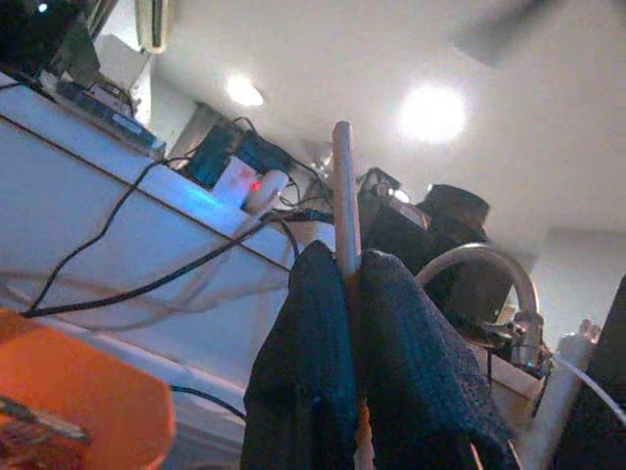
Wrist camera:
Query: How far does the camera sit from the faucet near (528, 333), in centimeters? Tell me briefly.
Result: It's 35.8 centimeters away.
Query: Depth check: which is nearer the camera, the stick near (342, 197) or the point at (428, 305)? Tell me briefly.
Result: The point at (428, 305) is closer.
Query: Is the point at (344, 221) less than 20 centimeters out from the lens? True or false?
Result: True.
